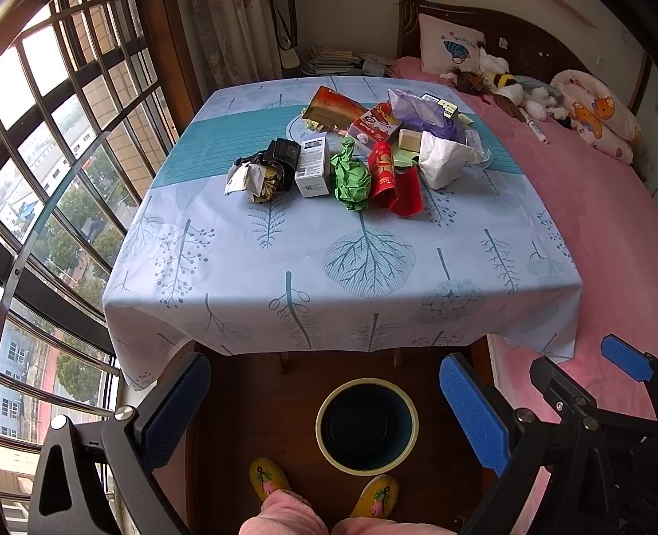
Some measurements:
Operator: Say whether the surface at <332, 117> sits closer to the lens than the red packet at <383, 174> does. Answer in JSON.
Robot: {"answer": false}
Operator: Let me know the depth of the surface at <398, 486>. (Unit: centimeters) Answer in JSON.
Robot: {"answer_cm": 60.9}
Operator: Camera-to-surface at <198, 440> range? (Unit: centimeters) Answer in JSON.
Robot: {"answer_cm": 70.1}
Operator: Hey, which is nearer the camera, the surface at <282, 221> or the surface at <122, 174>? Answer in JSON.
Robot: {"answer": "surface at <282, 221>"}
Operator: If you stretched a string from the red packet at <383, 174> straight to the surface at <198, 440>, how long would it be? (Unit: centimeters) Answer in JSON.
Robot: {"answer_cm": 93.6}
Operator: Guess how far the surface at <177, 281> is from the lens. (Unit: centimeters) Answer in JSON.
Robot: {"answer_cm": 27.8}
